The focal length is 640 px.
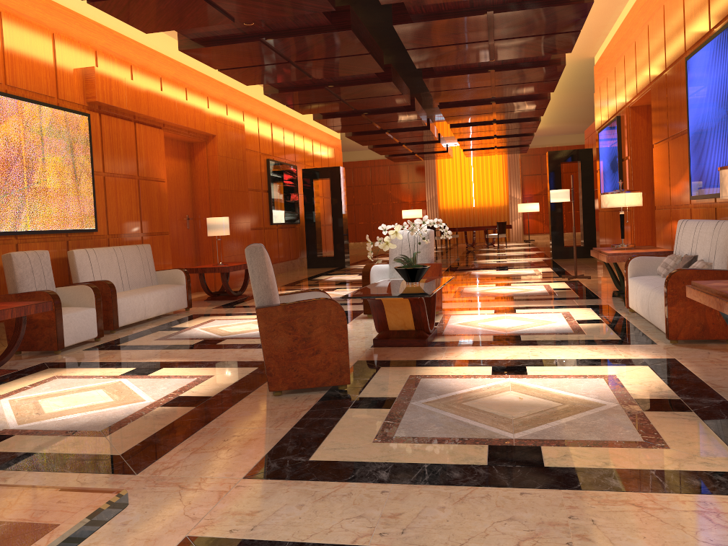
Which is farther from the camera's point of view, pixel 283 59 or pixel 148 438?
pixel 283 59

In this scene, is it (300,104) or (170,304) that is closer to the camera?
(170,304)

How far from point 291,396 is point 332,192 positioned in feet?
39.3

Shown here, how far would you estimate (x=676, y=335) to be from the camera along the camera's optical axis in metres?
4.95

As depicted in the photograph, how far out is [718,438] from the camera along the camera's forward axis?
2.96m

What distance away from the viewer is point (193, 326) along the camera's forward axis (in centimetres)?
727

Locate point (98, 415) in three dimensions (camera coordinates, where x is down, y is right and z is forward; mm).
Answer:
(852, -1586, 3859)

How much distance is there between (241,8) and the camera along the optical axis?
6299 mm

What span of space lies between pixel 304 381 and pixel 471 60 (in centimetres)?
637

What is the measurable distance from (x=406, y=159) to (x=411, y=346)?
18.2 meters

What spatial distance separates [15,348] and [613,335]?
5036mm

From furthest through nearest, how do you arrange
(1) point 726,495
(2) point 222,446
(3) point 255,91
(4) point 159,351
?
1. (3) point 255,91
2. (4) point 159,351
3. (2) point 222,446
4. (1) point 726,495

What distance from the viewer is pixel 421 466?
9.23 ft

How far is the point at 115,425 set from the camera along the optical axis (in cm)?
365

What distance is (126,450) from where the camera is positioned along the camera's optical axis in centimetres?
322

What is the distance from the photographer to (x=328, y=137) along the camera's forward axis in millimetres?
19254

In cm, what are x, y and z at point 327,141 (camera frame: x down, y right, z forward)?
(-395, -111, 1906)

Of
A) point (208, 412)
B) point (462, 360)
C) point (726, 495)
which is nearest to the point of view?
point (726, 495)

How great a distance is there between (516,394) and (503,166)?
2314 cm

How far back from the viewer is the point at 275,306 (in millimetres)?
4000

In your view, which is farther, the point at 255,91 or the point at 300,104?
the point at 255,91

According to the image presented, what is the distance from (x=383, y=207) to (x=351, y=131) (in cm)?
1202

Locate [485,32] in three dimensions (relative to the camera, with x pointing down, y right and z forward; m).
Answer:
(-2.89, 1.46, 7.56)
